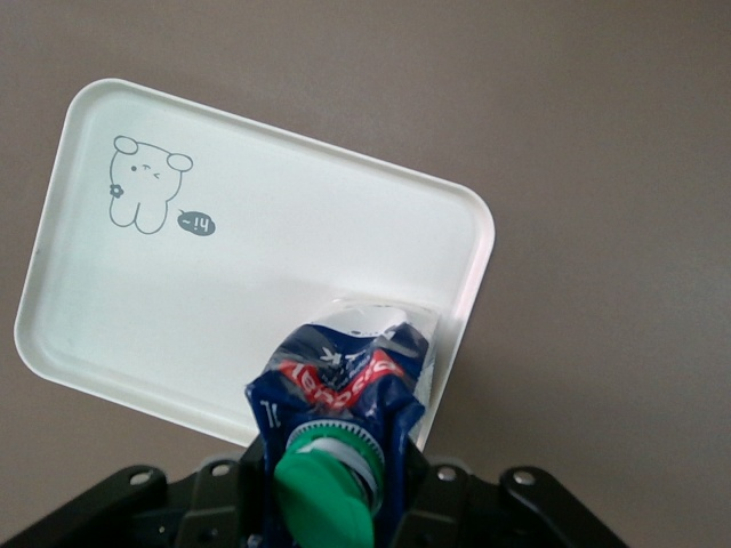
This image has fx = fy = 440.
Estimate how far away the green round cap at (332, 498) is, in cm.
11.5
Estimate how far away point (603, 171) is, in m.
0.300
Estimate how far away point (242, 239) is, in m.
0.311
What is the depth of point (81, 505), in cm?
10.2
